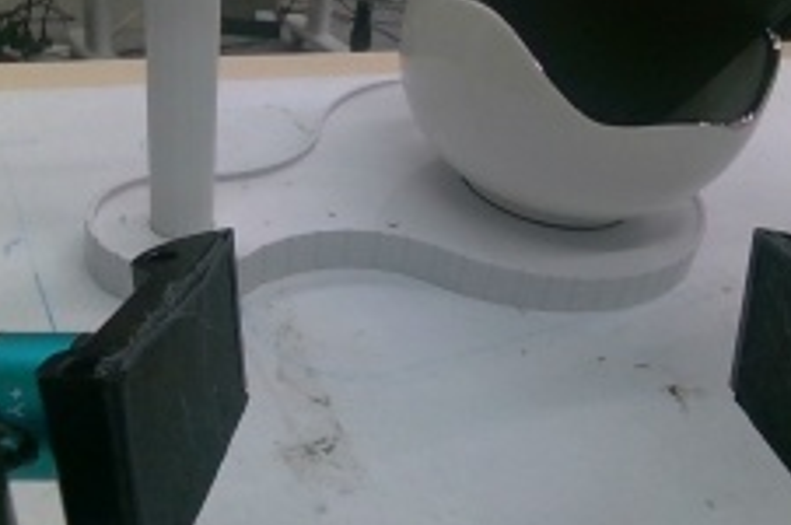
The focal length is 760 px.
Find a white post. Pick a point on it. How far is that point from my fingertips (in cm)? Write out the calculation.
Where the fingertips would meet: at (488, 323), depth ≈ 11.4 cm
White post: at (173, 211), depth ≈ 24.0 cm
Forward = object depth - fingertip depth = 24.0 - 11.4 = 12.6 cm
Right of the fingertips ≈ -8.9 cm
Down from the fingertips ≈ -2.7 cm
Straight-line distance = sqrt(forward^2 + right^2 + down^2) = sqrt(12.6^2 + (-8.9)^2 + (-2.7)^2) = 15.7 cm
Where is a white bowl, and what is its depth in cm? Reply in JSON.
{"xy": [579, 173], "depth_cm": 25.2}
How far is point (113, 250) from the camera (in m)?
0.233
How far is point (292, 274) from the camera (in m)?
0.260
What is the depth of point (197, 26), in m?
0.208
